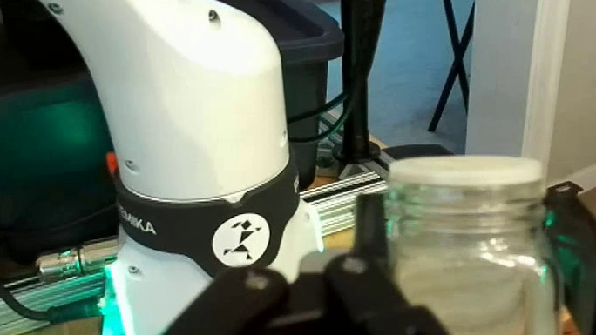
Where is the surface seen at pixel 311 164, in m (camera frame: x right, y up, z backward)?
(0.015, 0.004, -0.679)

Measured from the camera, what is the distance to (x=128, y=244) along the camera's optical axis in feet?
1.385

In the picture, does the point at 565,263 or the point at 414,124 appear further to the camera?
the point at 414,124

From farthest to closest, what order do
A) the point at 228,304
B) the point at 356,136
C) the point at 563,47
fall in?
the point at 563,47, the point at 356,136, the point at 228,304

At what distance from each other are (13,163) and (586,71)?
5.938 feet

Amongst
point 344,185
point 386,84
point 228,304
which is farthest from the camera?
point 386,84

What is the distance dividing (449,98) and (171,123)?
2.577 meters

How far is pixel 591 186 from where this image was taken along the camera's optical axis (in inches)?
84.40

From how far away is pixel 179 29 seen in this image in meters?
0.351

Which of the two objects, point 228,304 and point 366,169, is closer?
point 228,304

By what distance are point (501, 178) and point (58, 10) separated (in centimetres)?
27.3

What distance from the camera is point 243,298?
113mm

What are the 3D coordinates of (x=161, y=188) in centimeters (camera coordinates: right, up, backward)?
(-8.0, -1.2, -38.5)

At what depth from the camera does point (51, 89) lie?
507 mm

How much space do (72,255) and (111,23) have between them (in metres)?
0.222

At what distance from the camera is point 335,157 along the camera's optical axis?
737mm

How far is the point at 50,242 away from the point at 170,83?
0.304m

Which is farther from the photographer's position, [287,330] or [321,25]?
[321,25]

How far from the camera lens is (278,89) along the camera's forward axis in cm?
39.5

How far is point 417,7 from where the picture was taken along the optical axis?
4.213 m

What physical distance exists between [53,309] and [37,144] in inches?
5.56

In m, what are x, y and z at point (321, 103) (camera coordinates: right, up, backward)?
(0.024, 0.064, -0.629)

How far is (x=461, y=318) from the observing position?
0.150m
